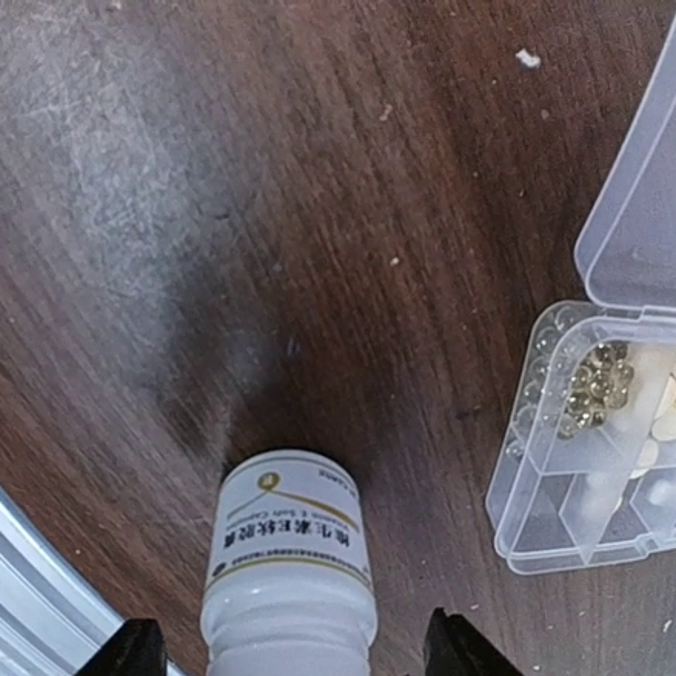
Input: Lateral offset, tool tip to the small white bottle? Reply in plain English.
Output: 0.001 m to the left to line up with the small white bottle.
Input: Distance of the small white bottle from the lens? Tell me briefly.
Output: Approximately 0.078 m.
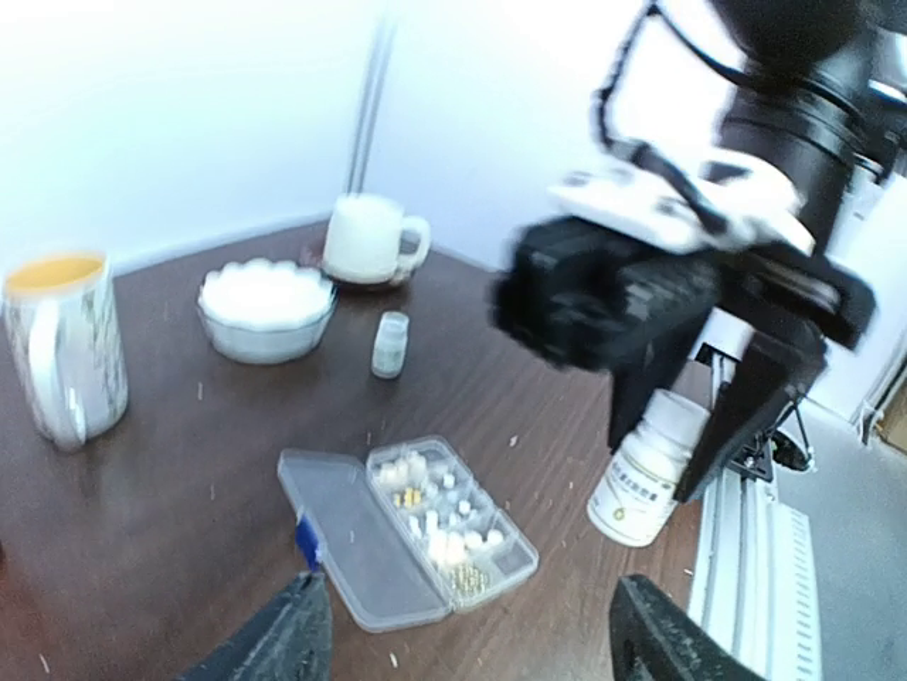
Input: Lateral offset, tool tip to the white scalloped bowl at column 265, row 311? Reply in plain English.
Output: 0.186 m to the left to line up with the white scalloped bowl.
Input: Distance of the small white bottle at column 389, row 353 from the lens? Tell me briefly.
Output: Approximately 0.435 m.
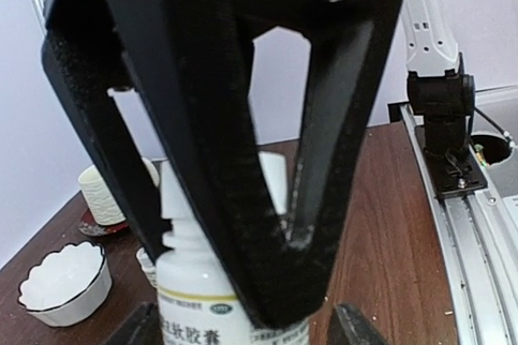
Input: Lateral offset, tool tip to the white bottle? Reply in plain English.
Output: 0.006 m to the left to line up with the white bottle.
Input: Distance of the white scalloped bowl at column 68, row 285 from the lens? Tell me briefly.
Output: Approximately 0.434 m.
